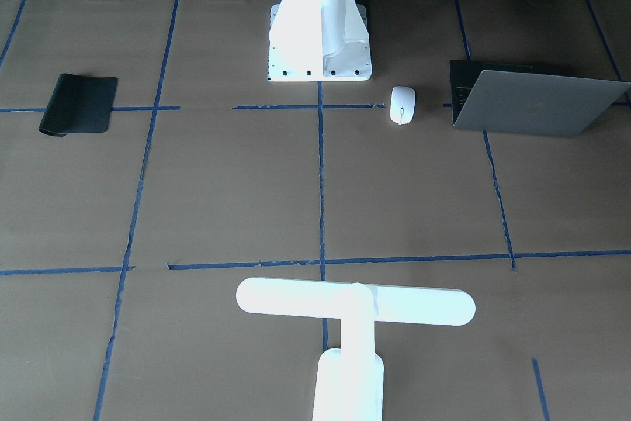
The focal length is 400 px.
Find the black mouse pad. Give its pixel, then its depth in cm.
(98, 93), 98.3 cm
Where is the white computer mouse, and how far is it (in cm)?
(402, 111), 97.3 cm
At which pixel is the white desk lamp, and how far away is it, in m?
(350, 379), 0.425 m
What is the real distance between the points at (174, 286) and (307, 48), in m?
0.651
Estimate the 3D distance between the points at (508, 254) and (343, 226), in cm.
35.6
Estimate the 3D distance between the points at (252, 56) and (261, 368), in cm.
76.9
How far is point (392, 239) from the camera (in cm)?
86.5
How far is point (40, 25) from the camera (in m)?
1.067
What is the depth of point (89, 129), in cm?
94.7
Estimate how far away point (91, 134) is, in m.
0.940
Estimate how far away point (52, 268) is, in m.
0.809
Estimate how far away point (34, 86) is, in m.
0.984
